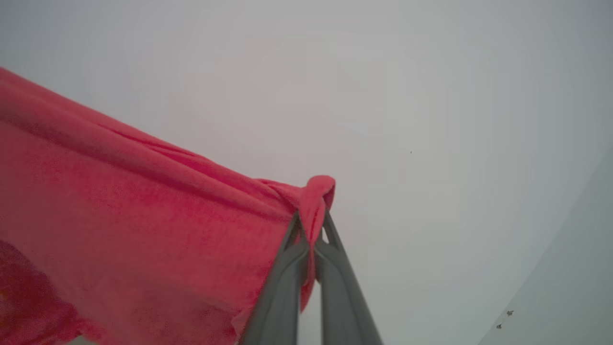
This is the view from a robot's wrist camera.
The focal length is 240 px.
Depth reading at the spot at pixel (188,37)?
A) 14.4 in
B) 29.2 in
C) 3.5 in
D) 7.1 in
A) 14.4 in
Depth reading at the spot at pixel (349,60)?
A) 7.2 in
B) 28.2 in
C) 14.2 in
C) 14.2 in
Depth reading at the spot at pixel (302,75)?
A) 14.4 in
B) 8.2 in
A) 14.4 in
